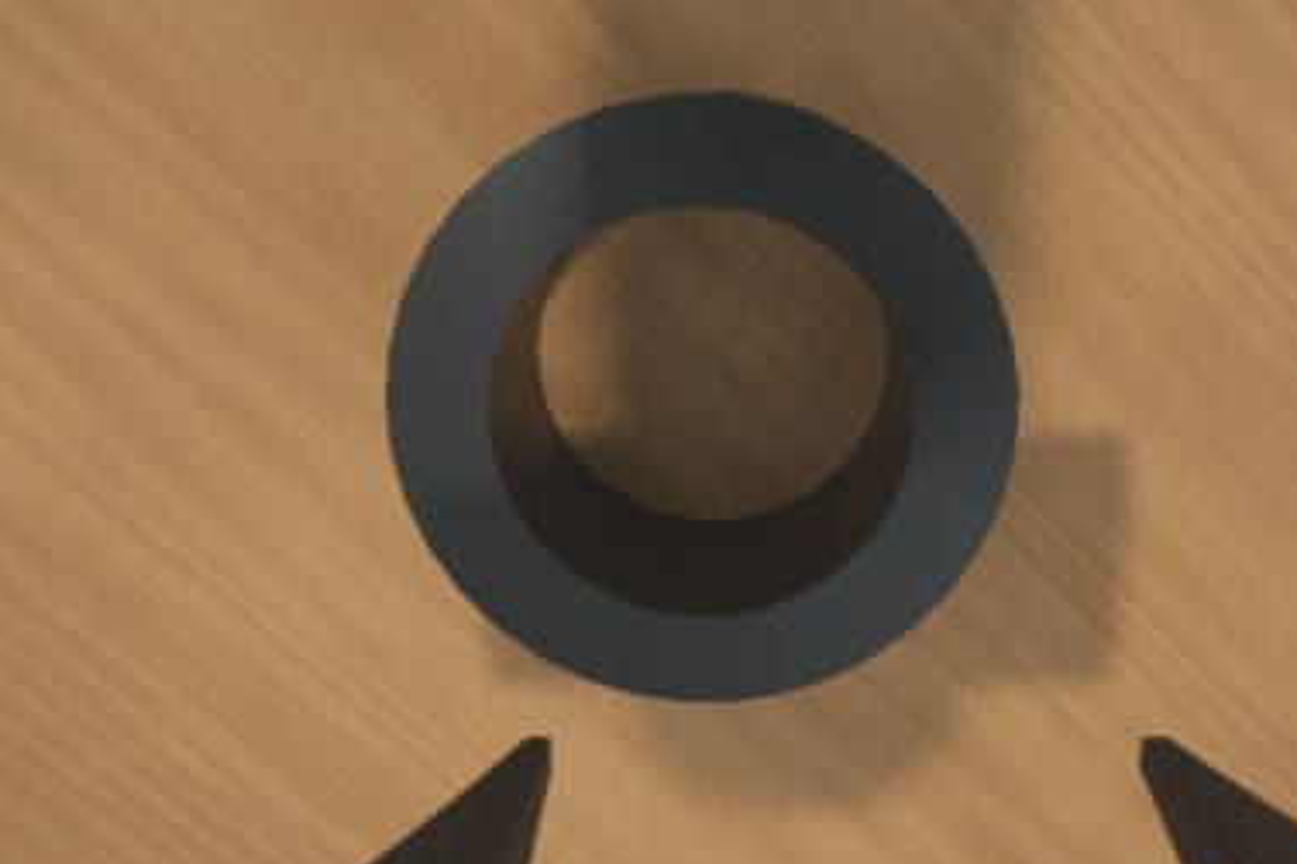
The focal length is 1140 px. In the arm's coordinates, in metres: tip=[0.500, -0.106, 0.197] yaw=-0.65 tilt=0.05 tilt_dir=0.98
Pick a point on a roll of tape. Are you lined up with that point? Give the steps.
Roll of tape: pixel (627, 555)
Spot straight below the gripper: (805, 436)
Gap right in the picture ≈ -0.037 m
Gap up in the picture ≈ -0.016 m
Picture right, in the arm's axes = (cos(yaw), sin(yaw)) = (cos(-0.65), sin(-0.65)) = (0.796, -0.605)
Picture up, in the arm's axes = (-sin(yaw), cos(yaw)) = (0.605, 0.796)
Move = gap right × picture right + gap up × picture up = -0.037 × (0.796, -0.605) + (-0.016) × (0.605, 0.796) = (-0.039, 0.010) m
Goal = tip + move = (0.500, -0.106) + (-0.039, 0.010) = (0.461, -0.096) m
Length of the move = √((-0.039)² + 0.010²) = 0.040 m
Lined up (within 0.02 m)? 0.040 ≥ 0.02, so no
